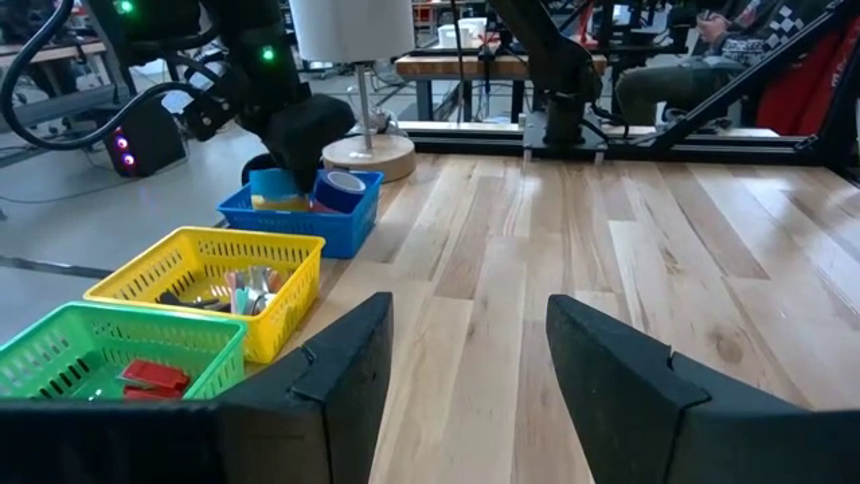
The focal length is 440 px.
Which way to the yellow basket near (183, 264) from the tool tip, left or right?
Left, no doubt.

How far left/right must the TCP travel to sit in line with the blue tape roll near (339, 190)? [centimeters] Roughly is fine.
That's 11 centimeters left.

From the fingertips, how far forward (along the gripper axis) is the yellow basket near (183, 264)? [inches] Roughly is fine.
That'd be 11 inches.

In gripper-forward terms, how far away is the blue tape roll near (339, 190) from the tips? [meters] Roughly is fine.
That'd be 0.35 meters.

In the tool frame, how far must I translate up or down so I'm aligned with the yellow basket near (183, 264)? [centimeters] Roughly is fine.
The gripper should go 10 centimeters down.

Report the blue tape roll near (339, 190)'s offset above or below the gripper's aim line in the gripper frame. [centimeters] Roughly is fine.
Go 5 centimeters down.

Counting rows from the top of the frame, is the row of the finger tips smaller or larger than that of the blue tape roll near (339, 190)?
The row number is larger for the finger tips.

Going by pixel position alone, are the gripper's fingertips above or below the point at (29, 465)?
The gripper's fingertips appear above the point at (29, 465) in the shot.

